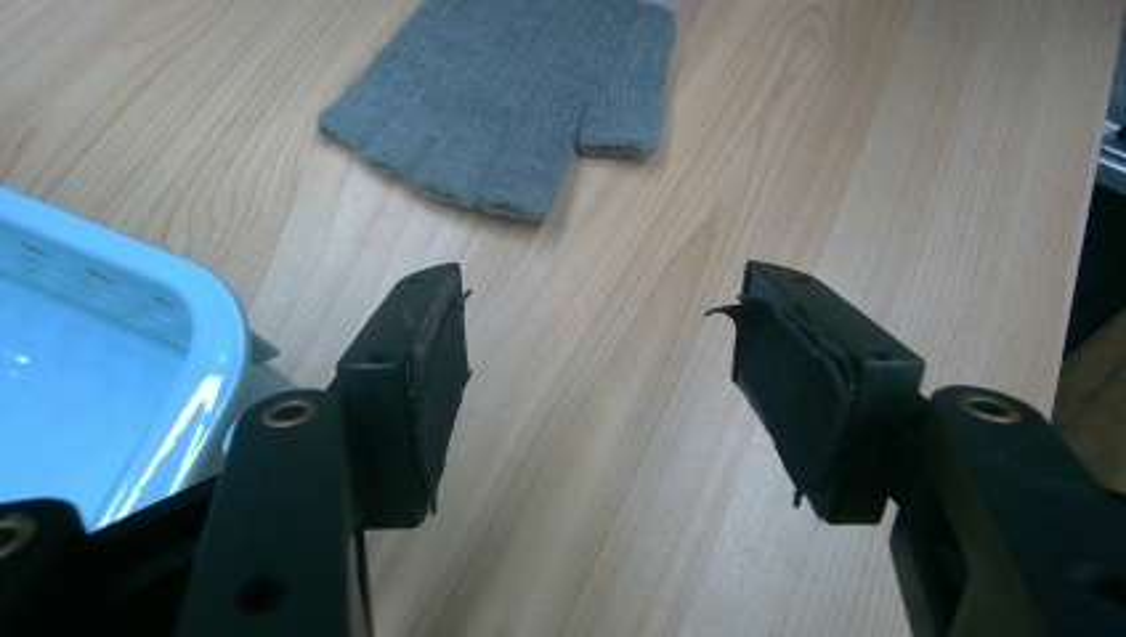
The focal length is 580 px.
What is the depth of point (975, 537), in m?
0.058
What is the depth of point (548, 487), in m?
0.167
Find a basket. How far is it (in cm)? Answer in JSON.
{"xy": [80, 399], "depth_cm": 16.9}
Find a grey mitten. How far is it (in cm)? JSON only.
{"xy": [505, 83], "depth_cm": 21.3}
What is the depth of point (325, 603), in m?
0.049
